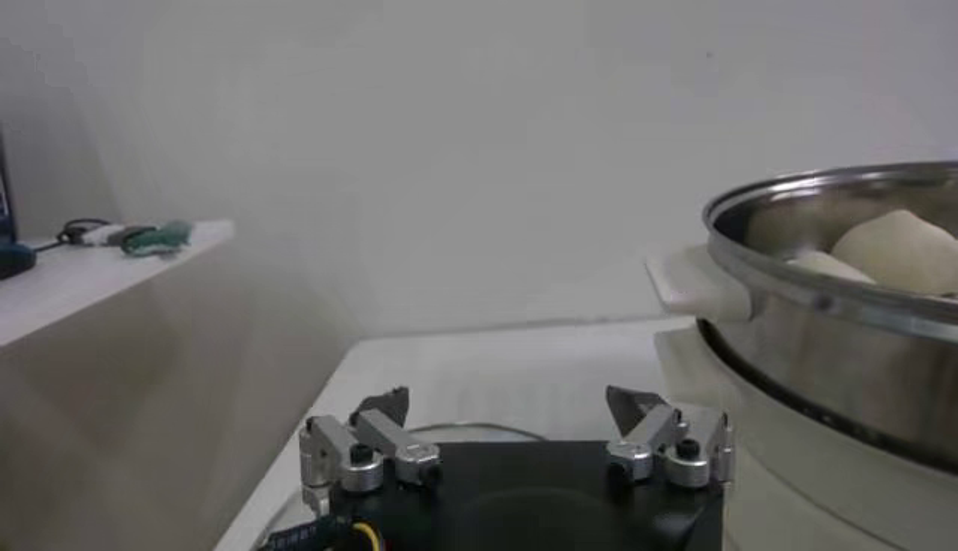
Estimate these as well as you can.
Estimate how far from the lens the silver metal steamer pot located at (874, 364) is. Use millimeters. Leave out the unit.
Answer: 206
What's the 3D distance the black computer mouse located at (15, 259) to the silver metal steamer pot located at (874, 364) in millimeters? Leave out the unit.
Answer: 642
